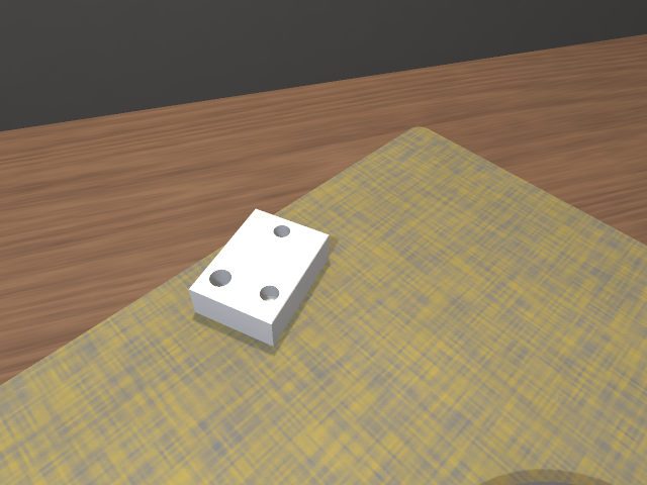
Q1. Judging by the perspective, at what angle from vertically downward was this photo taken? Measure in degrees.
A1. 43 degrees

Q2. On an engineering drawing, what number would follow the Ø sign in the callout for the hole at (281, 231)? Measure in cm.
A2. 1.1 centimetres

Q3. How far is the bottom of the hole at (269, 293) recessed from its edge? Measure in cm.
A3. 1.1 centimetres

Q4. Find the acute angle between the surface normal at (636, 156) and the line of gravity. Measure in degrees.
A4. 0 degrees

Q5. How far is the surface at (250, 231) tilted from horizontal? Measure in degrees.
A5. 0 degrees

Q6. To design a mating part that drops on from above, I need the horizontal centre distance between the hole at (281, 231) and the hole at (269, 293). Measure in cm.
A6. 5.2 centimetres

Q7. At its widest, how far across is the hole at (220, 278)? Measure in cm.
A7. 1.4 centimetres

